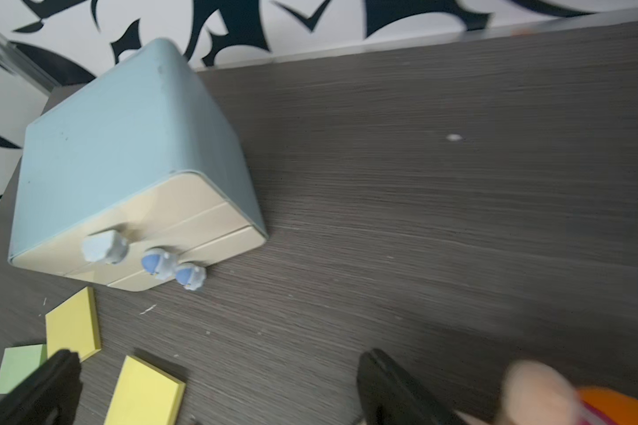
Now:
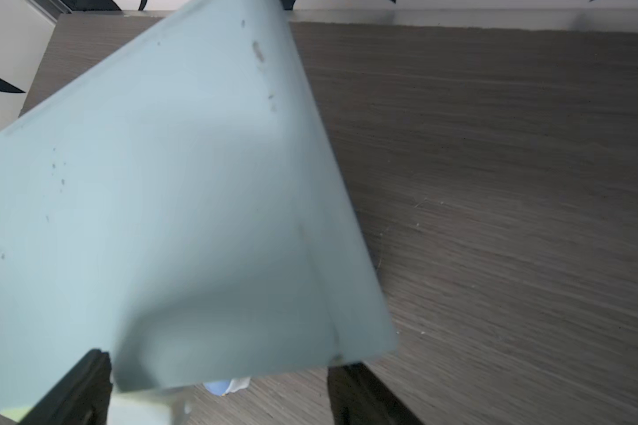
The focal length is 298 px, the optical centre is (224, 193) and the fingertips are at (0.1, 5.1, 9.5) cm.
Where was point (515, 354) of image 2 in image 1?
[342, 225]
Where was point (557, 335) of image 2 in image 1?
[360, 207]
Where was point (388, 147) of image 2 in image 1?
[271, 129]
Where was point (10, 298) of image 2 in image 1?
[37, 199]
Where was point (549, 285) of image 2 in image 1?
[354, 183]
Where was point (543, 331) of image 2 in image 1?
[354, 207]
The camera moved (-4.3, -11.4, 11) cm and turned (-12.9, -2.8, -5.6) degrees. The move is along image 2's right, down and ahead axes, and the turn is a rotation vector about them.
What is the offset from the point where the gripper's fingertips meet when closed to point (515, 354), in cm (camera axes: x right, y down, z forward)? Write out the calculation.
Same point in image 1: (342, 225)
Lens distortion: small
Without the rotation = (342, 225) rotated by (12.9, 2.8, 5.6) degrees = (358, 170)
Parallax in y = 170 - 354 = -184 px
Pixels from centre = 170 - 193 = -23 px
Depth = (focal length · move down - pixels from centre · move ahead) / parallax = (298 · (-11.4) - (-23) · 11) / (-184) = (-3397.2 - (-253)) / (-184) = -3144.2 / (-184) = 17.1 cm
Right of the camera ≈ 16.8 cm
Down from the camera ≈ 8.7 cm
Offset = (right, down, depth) - fingertips = (16.8, 8.7, 17.1) - (0.1, 5.1, 9.5) = (16.7, 3.6, 7.6) cm
Is that point where the fingertips would close? no
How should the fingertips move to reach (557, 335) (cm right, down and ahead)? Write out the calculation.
Same point in image 1: (360, 207)
Lens distortion: small
Without the rotation = (360, 207) rotated by (12.9, 2.8, 5.6) degrees = (381, 153)
Parallax in y = 153 - 335 = -182 px
Pixels from centre = 153 - 193 = -40 px
Depth = (focal length · move down - pixels from centre · move ahead) / parallax = (298 · (-11.4) - (-40) · 11) / (-182) = (-3397.2 - (-440)) / (-182) = -2957.2 / (-182) = 16.2 cm
Right of the camera ≈ 18.2 cm
Down from the camera ≈ 7.3 cm
Offset = (right, down, depth) - fingertips = (18.2, 7.3, 16.2) - (0.1, 5.1, 9.5) = (18.1, 2.2, 6.7) cm
Is that point where the fingertips would close? no
